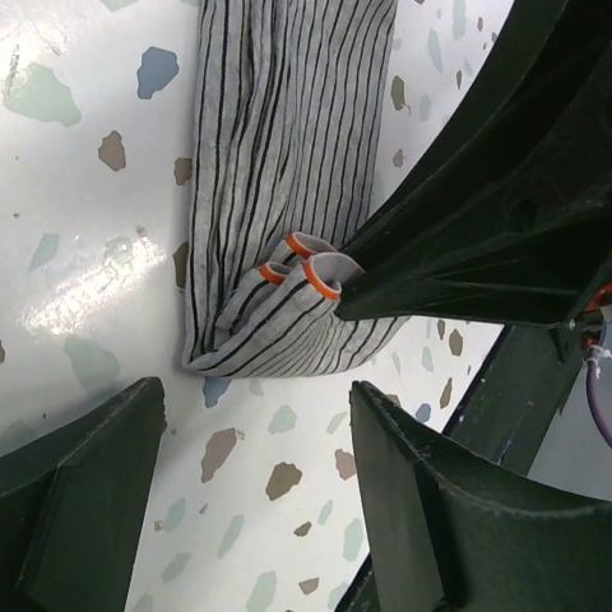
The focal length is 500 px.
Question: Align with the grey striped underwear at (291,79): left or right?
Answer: right

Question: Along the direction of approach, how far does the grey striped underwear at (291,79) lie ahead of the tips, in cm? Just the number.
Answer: 10.5

